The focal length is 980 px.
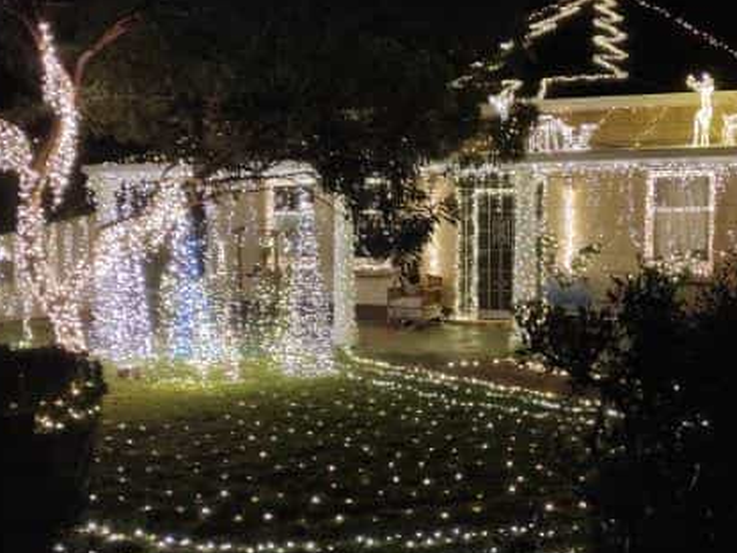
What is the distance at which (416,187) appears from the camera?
9.97 m

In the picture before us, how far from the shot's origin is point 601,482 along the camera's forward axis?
10.2 ft

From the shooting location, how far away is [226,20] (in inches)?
351

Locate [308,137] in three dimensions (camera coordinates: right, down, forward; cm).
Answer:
(-56, -131, 942)

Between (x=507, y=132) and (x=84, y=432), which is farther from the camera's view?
(x=507, y=132)

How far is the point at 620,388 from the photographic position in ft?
10.5

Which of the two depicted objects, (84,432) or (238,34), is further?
(238,34)

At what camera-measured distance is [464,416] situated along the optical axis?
885 centimetres

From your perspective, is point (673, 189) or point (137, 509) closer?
point (137, 509)

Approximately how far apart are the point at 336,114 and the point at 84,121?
368 cm

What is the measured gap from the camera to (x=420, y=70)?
9.25 metres

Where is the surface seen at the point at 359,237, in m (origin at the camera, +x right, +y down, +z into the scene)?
(-0.09, -0.44, 11.11)

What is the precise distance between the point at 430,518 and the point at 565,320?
319 centimetres

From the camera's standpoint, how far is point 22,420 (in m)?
5.25

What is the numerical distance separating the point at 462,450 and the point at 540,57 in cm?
946

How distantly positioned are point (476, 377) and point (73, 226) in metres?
9.36

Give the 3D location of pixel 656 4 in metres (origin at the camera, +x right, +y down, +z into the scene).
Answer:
(4.63, -4.37, 15.64)

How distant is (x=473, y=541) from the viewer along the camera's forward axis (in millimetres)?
5634

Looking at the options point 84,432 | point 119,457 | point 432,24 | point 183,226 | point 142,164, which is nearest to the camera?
point 84,432

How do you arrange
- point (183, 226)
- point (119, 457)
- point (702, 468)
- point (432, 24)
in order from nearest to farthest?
point (702, 468) → point (119, 457) → point (432, 24) → point (183, 226)

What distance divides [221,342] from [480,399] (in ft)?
10.3

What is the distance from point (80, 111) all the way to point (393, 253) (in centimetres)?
380

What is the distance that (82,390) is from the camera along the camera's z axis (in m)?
6.30
